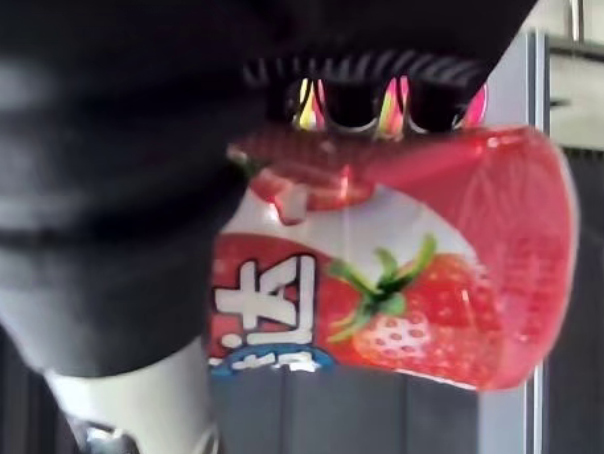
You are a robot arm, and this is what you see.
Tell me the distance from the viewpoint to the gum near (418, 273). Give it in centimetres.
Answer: 8.5 centimetres
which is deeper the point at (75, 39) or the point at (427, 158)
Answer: The point at (427, 158)
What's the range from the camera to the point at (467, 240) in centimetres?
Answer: 8.5 centimetres
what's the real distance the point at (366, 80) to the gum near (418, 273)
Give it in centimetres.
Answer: 4.0 centimetres
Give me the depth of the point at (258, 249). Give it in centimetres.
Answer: 8.3 centimetres
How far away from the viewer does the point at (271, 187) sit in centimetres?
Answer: 8.4 centimetres
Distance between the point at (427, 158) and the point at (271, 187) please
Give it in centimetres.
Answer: 3.3 centimetres
